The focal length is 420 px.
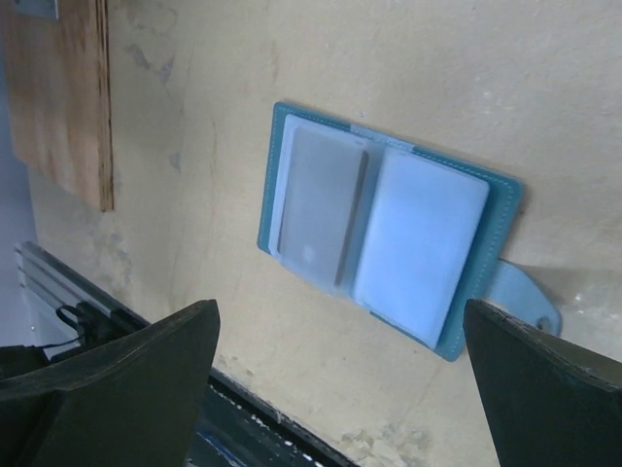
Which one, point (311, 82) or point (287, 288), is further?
point (287, 288)

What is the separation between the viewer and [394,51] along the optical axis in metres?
0.22

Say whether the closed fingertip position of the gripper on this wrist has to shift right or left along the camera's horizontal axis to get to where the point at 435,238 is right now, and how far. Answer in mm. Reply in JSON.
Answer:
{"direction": "right", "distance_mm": 53}

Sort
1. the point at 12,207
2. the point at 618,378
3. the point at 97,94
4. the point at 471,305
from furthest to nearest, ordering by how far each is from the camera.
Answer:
1. the point at 12,207
2. the point at 97,94
3. the point at 471,305
4. the point at 618,378

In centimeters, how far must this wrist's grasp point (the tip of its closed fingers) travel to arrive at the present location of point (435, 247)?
8.5

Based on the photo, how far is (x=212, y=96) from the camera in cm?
31.6

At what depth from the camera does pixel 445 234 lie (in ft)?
0.67

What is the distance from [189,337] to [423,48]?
6.82 inches

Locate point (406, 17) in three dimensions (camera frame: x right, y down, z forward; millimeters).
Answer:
(48, -108, 209)

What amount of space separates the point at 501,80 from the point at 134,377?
185 millimetres

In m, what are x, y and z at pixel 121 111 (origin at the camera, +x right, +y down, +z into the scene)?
(-0.172, -0.112, 0.400)

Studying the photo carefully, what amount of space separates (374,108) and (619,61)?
0.11 m

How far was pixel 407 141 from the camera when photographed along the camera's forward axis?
221mm

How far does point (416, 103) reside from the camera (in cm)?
21.4

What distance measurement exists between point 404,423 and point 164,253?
26.3 cm

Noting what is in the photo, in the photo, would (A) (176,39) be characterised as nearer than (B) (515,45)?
No

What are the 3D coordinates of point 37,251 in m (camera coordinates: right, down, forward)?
(-0.394, 0.026, 0.636)

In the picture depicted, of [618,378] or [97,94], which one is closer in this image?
[618,378]

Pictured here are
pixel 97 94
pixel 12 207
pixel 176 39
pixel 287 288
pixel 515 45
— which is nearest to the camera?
pixel 515 45

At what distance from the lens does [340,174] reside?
239mm

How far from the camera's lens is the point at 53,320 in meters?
0.63

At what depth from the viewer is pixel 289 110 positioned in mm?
263

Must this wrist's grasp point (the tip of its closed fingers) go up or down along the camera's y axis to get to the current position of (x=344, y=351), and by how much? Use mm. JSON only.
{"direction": "down", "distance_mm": 51}

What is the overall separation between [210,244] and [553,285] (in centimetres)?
25.8

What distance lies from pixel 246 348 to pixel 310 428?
8.2 centimetres

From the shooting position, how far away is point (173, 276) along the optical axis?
40.5 cm

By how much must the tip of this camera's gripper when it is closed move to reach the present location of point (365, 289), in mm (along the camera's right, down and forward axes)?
(23, 5, 101)
